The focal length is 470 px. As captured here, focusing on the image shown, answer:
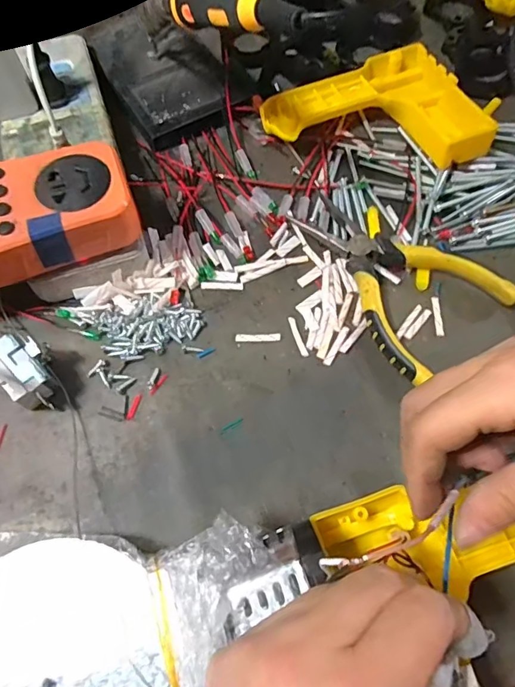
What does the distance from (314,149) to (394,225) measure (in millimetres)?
89

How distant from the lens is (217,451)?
0.268 metres

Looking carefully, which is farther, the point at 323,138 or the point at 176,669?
the point at 323,138

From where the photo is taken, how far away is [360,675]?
0.136m

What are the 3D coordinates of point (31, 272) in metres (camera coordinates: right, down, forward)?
(-0.130, -0.041, 0.269)

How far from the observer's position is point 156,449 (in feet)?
0.883

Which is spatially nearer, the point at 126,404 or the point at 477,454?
the point at 477,454

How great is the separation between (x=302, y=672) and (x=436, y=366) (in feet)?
0.635

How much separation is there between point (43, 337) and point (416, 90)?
0.351 m

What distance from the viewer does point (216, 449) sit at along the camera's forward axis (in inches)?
10.58

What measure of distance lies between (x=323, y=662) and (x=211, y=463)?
0.446 feet

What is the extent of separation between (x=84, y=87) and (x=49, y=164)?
0.117 metres

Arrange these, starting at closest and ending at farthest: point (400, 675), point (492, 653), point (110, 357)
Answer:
point (400, 675)
point (492, 653)
point (110, 357)

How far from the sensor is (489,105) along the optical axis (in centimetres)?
39.4

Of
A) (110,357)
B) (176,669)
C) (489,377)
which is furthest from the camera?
(110,357)

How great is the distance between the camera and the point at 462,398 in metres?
0.178

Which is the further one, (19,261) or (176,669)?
(19,261)

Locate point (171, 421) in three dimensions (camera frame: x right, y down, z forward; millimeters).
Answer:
(-50, 46, 275)

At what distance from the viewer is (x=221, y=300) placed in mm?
309

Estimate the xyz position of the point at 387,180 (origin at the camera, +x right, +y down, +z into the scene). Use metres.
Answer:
(0.098, -0.123, 0.351)

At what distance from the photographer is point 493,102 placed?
39.2 cm

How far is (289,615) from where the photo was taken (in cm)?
16.3

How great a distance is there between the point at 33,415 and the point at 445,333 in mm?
260
